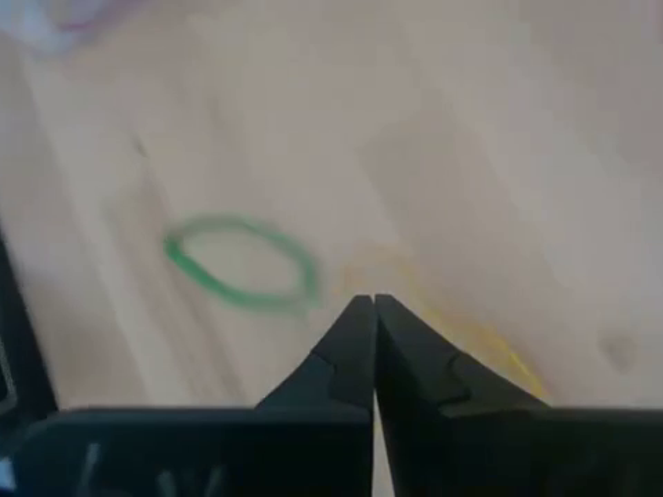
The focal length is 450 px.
I want to know how far the point at (151, 109) is from the point at (94, 334). [metres]
0.116 m.
What's the depth of the point at (72, 196) in this frame, in metres?
0.231 m.
Compute the depth of the point at (212, 164) in camera coordinates. [metres]
0.217 m.
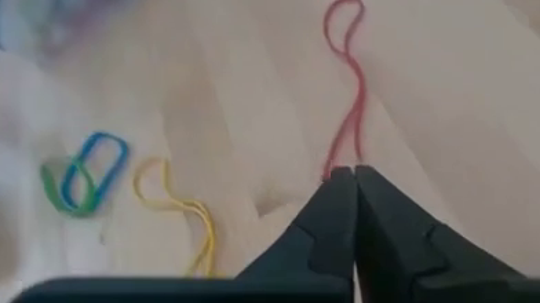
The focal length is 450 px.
I want to know how far the point at (66, 260) is from the point at (175, 165). [metres]
0.099 m.
What's the depth of the point at (76, 28) in this frame, in metres?
0.448 m.
Compute the depth of the point at (210, 226) in camera coordinates. [metres]
0.275 m.
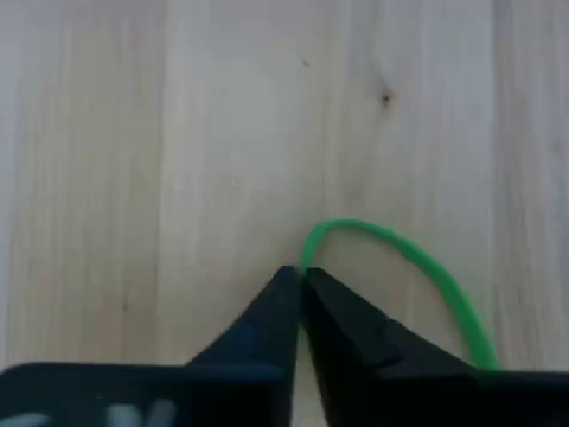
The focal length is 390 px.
I want to know how far the pale wooden tabletop at (84, 155) is from the point at (449, 88). [metres]
0.095 m.
What's the depth of the point at (250, 27) in this frame, in metres?
0.099 m.
Compute the depth of the pale wooden tabletop at (84, 155) in camera coordinates. [metres]
0.098 m.
